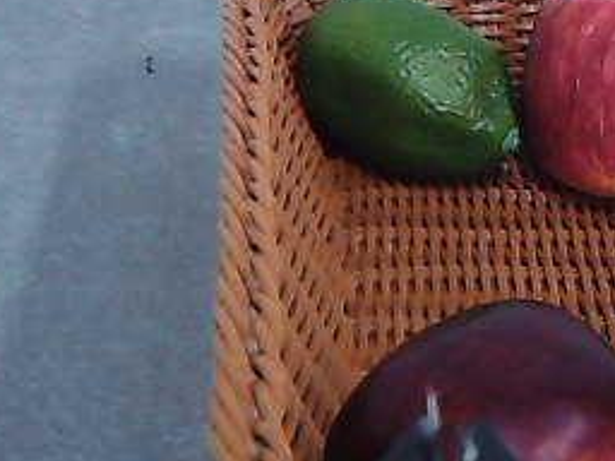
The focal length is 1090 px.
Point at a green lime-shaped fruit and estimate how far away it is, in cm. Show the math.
Position in the image: (404, 87)
Edges: (300, 39), (518, 140)
Apparent size = sqrt((518 - 300)**2 + (140 - 39)**2) = 240 px
Physical size ~ 8.1 cm
Distance = focal length * physical size / apparent size = 1090 * 8.1 / 240 = 36.8 cm
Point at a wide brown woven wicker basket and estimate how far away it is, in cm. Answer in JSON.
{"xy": [339, 260], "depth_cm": 33.0}
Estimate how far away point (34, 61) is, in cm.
44.9
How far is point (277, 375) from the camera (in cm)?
21.0
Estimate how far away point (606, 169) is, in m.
0.350
